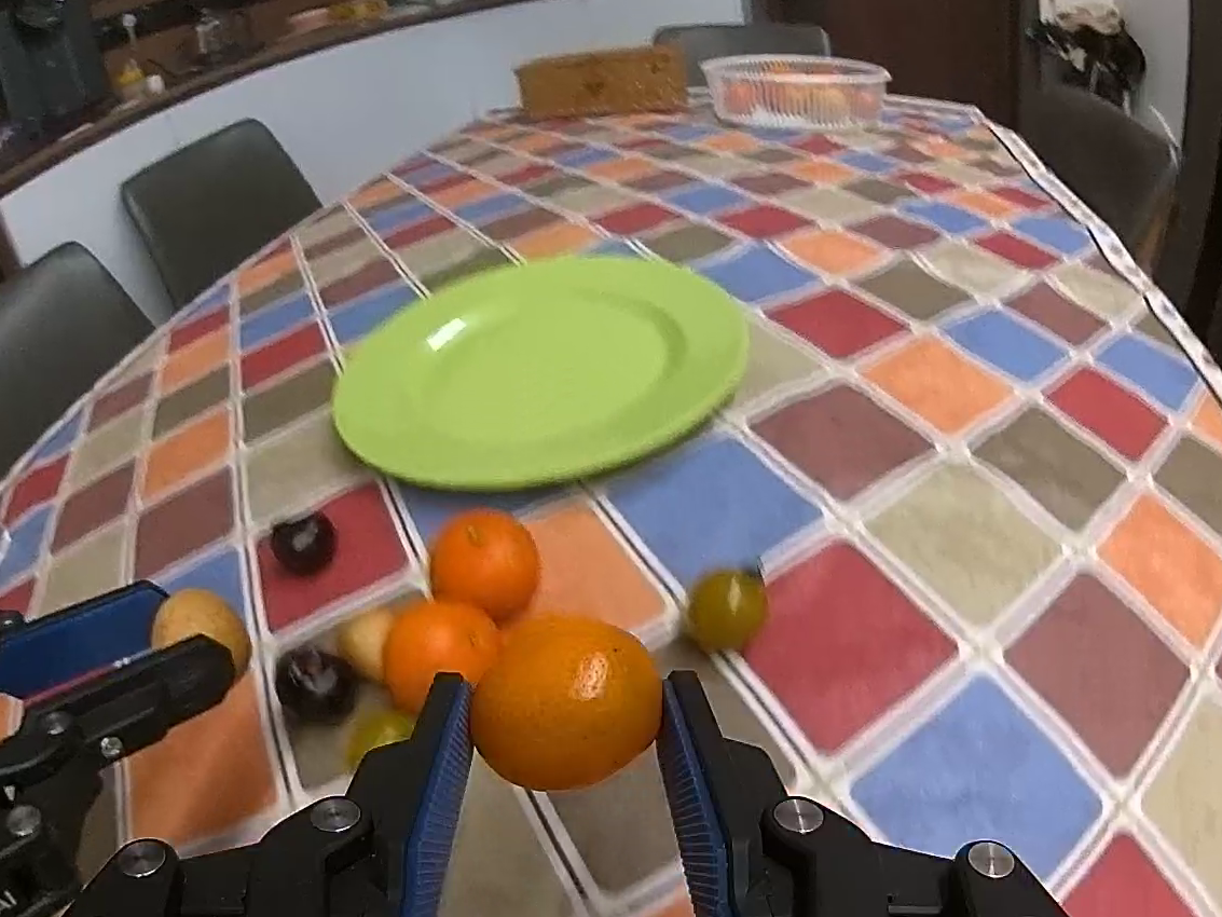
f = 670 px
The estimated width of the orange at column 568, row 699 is 0.033 m.
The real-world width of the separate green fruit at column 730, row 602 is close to 0.025 m.
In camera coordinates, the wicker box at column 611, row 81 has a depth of 0.831 m.
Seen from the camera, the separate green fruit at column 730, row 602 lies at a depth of 0.200 m.
